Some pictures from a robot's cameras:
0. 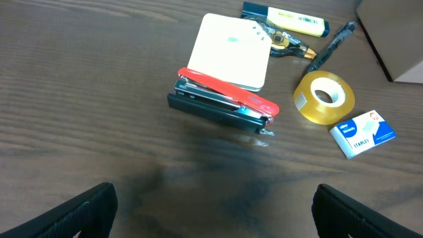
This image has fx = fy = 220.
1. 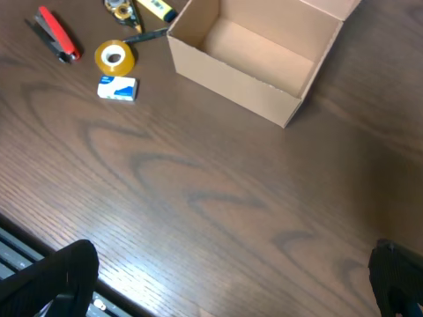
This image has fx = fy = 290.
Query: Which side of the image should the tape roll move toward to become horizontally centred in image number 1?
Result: Right.
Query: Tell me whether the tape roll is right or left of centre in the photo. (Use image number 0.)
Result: Right.
